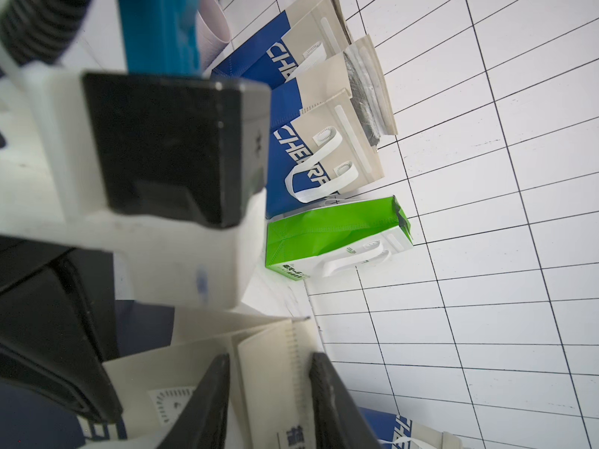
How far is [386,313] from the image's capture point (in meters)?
0.638

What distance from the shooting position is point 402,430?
54.0 cm

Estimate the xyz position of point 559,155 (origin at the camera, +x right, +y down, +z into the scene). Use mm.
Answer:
(433, -109, 475)

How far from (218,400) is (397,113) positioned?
60.0cm

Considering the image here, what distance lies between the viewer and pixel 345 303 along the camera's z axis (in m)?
0.677

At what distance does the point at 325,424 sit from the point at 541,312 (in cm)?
63.0

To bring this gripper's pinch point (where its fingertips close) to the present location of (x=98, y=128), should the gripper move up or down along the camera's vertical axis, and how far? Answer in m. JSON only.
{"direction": "up", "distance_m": 0.070}

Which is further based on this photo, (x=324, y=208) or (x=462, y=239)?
(x=462, y=239)

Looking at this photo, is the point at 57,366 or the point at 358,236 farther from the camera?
the point at 358,236

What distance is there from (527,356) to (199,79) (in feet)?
2.382

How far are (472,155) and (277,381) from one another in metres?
0.574

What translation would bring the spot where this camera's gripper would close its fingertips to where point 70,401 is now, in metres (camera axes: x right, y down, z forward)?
(-0.096, 0.026, 0.010)

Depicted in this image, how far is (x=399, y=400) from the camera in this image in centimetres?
66.0

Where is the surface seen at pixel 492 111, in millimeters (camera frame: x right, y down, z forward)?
(346, -191, 499)

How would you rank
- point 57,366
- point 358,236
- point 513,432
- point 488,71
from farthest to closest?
point 513,432, point 488,71, point 358,236, point 57,366

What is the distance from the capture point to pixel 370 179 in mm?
473

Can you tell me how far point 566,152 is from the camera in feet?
1.549

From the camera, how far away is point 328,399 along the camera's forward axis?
2.88 inches

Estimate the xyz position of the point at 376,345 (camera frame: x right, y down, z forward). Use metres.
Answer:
(0.191, 0.287, 0.661)

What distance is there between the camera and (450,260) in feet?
1.858

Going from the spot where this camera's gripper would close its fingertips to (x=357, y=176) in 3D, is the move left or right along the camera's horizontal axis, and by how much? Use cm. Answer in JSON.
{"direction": "right", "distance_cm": 10.9}

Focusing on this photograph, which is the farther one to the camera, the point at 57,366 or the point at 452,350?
the point at 452,350

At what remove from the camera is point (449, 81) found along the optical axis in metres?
0.516

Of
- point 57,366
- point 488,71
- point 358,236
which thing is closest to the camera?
point 57,366

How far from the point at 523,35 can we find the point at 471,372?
1.990 ft

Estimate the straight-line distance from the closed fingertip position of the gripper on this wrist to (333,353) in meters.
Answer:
0.693

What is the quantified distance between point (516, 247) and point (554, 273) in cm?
6.6
